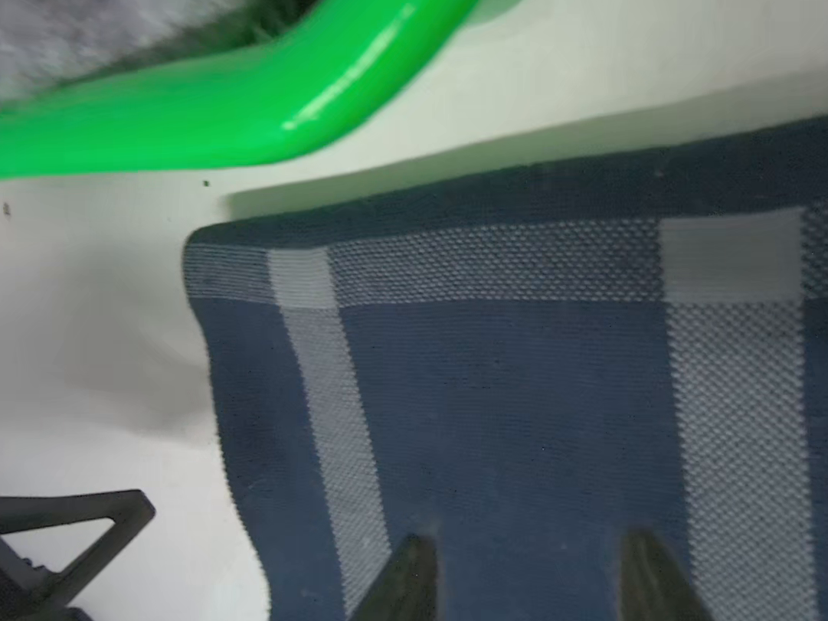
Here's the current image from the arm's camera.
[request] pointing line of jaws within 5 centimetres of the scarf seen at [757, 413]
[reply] no
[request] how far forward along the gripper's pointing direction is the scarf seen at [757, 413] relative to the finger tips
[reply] about 41 millimetres
